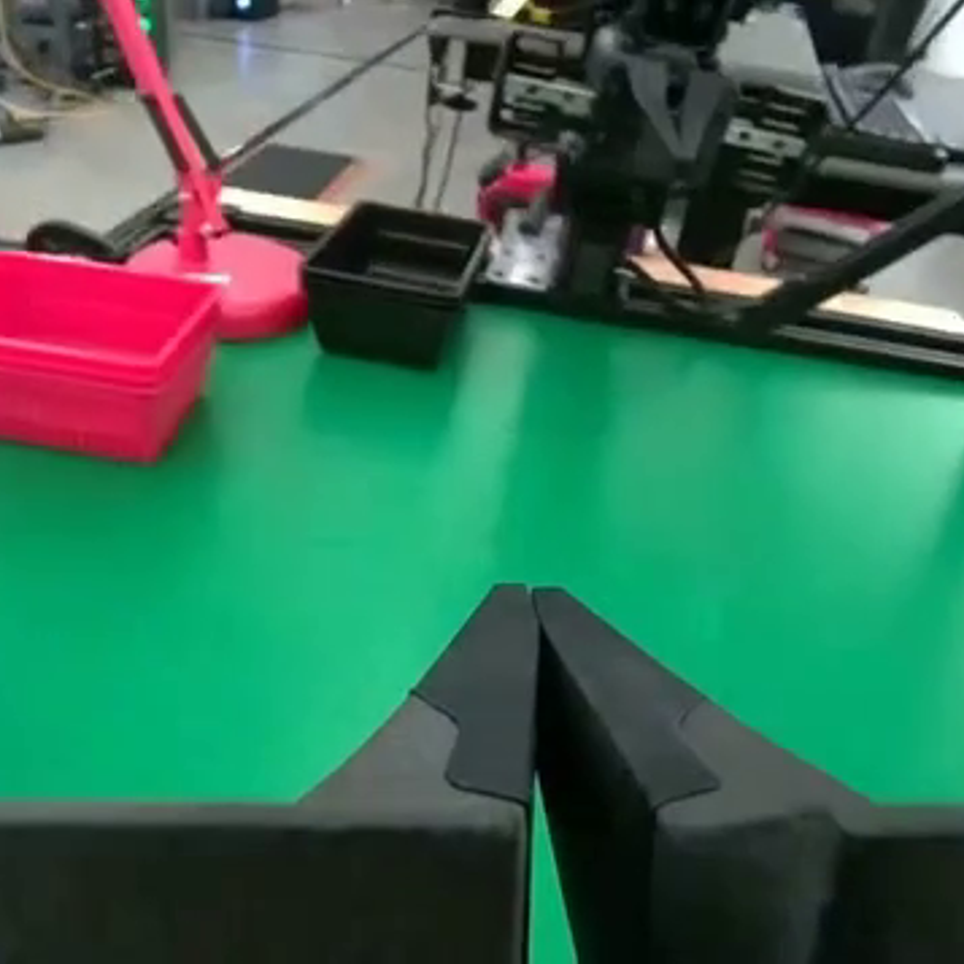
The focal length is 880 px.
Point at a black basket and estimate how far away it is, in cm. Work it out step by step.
Position in the image: (403, 292)
Opposite edges: (307, 269), (461, 296)
Size in pixels = √((461 - 307)² + (296 - 269)²) = 156 px
Physical size ≈ 10.3 cm
Distance from the camera = focal length × physical size / size in pixels = 880 × 10.3 / 156 = 58.1 cm
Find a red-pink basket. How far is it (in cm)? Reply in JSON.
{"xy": [103, 379], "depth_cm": 45.1}
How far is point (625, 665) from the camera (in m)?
0.082
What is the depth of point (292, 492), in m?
0.485
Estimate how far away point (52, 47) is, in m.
3.872
